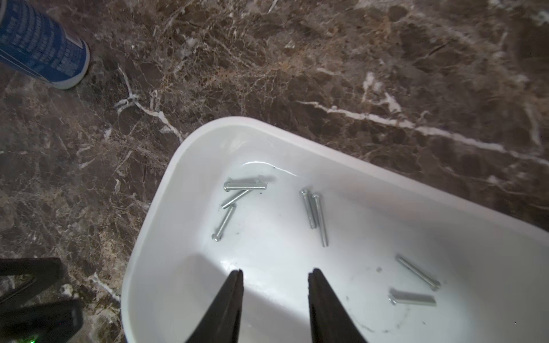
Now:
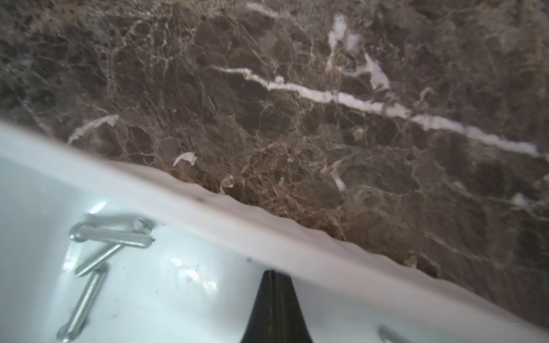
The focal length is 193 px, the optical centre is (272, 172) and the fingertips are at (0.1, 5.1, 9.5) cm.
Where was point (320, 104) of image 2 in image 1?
[358, 120]
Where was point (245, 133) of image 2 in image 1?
[313, 136]
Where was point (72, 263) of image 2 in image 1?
[218, 202]
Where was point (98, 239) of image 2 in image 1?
[237, 188]
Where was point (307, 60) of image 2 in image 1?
[350, 97]
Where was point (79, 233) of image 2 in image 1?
[228, 186]
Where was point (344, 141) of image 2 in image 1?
[372, 141]
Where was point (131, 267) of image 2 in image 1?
[249, 206]
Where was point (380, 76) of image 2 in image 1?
[395, 105]
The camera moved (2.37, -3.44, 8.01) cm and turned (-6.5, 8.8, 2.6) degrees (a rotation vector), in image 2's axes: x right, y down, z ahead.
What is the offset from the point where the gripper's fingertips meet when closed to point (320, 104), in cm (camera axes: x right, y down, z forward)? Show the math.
Same point in image 1: (358, 120)
Lens distortion: small
Without the rotation = (358, 120) rotated by (6.5, -8.8, -2.6) degrees = (324, 96)
Shift in y = 96 − 104 = -8 px, too small to triangulate
Depth by eye ≈ 10.1 cm
Right of the camera ≈ 2.6 cm
Down from the camera ≈ -3.3 cm
From the fingertips = (right, down, depth) − fingertips = (2.6, -3.3, 10.1) − (0.1, 5.1, 9.5) = (2.5, -8.4, 0.6) cm
Between the fingers? no
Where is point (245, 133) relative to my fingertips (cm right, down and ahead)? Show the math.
Same point in image 1: (313, 136)
Lens distortion: small
Without the rotation = (313, 136) rotated by (6.5, -8.8, -2.6) degrees = (281, 113)
Shift in x = 281 − 245 = 36 px
Pixels from centre = 281 − 272 = 9 px
Depth = (focal length × move right − pixels from centre × move ahead) ÷ shift = (193 × 2.37 − 9 × 8.01) ÷ 36 = (457.41 − 72.09) ÷ 36 = 385.32 ÷ 36 = 10.7 cm
Right of the camera ≈ -1.5 cm
Down from the camera ≈ -2.0 cm
From the fingertips = (right, down, depth) − fingertips = (-1.5, -2.0, 10.7) − (0.1, 5.1, 9.5) = (-1.6, -7.1, 1.2) cm
Between the fingers? no
